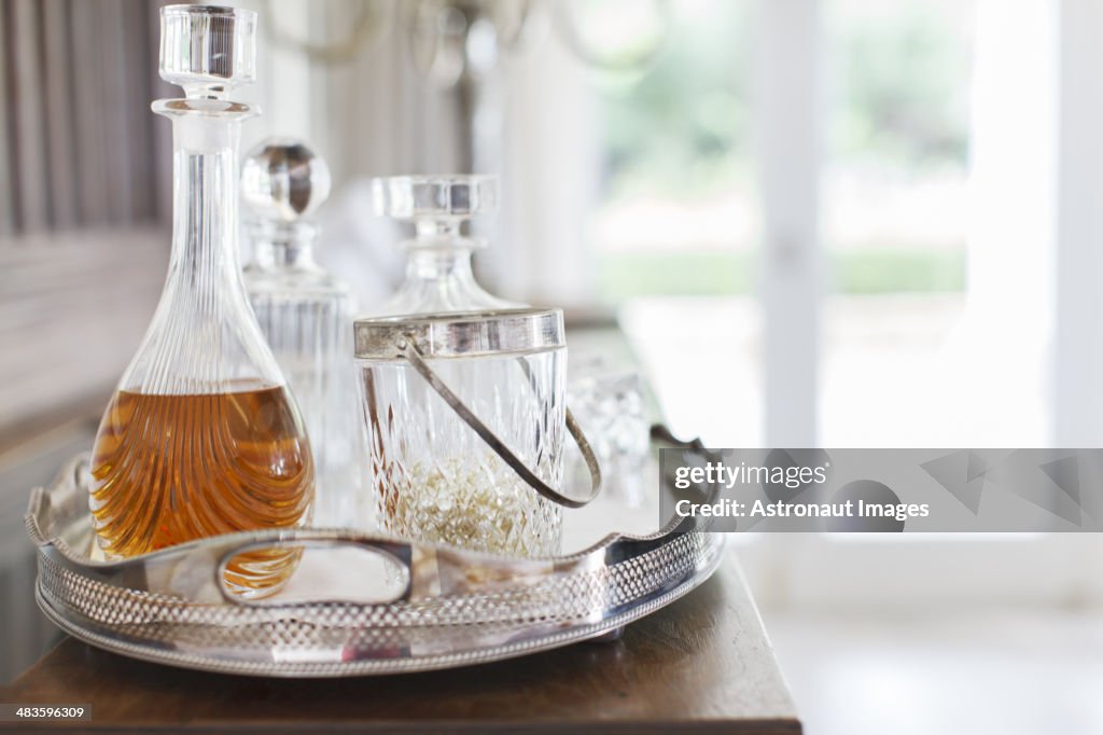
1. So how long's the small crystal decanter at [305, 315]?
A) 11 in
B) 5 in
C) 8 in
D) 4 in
A)
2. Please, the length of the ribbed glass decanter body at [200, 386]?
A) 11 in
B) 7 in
A)
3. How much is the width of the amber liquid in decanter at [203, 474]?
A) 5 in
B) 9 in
A)
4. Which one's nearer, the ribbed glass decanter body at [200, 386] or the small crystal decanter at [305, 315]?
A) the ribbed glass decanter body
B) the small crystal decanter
A)
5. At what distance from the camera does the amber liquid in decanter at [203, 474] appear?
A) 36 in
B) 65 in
A)
